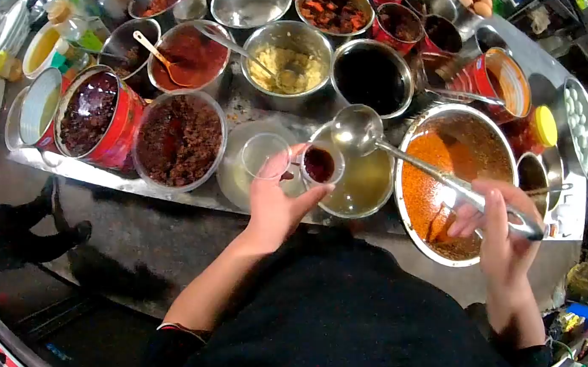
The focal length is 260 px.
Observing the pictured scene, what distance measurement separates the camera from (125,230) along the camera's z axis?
1319mm

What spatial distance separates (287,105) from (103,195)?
1412mm

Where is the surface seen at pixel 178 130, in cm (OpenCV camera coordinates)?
(-19.2, -8.6, 39.6)

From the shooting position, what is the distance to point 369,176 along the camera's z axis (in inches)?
19.77

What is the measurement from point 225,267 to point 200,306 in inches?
2.76

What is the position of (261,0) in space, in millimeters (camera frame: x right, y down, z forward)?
(-74, -380, 444)

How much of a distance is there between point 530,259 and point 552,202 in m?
0.74

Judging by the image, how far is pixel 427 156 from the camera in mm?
481

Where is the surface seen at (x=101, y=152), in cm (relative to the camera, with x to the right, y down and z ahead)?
(-31.6, -4.9, 33.8)

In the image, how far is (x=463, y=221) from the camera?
0.678ft

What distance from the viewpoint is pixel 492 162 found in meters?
0.45

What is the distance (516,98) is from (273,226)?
0.60 metres

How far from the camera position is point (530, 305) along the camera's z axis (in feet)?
0.57

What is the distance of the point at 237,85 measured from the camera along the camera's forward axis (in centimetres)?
51.0

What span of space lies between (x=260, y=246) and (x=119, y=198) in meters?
1.41

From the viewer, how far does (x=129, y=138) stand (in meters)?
0.37

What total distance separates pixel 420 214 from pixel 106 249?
173.1 centimetres

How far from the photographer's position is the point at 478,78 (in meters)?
0.40
